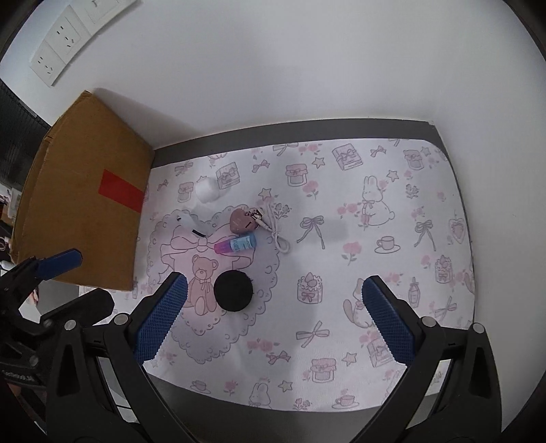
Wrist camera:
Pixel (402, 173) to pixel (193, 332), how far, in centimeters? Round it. 39
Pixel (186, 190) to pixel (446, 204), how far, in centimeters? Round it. 42
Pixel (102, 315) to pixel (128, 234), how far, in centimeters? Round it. 28
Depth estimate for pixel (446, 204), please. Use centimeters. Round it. 23
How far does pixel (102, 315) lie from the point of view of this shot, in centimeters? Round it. 9
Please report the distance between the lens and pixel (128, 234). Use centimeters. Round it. 31
